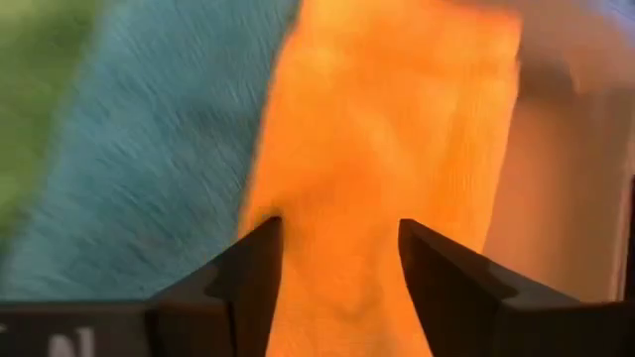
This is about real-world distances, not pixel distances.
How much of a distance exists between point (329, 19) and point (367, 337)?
0.335 feet

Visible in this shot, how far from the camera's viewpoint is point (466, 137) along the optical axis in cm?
10.8

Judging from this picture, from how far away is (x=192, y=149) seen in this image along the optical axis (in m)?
0.101

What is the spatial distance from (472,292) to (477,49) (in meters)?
0.084

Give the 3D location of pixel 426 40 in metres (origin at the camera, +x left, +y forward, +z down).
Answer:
(-0.038, 0.110, -0.047)

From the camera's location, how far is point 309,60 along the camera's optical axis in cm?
10.5

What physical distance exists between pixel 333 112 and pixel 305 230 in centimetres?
3.8

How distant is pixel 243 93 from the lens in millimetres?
107

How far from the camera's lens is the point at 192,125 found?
102mm

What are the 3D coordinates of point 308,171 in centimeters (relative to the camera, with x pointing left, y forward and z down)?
(0.2, 10.0, -0.2)

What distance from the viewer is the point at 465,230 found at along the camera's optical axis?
4.18 inches

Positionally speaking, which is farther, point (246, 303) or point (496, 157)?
point (496, 157)

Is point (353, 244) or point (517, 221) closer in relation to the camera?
point (353, 244)

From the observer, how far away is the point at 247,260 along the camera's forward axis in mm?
73

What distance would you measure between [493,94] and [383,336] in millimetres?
87

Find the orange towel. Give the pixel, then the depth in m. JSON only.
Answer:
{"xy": [341, 297], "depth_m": 0.097}

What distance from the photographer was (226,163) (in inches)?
4.11
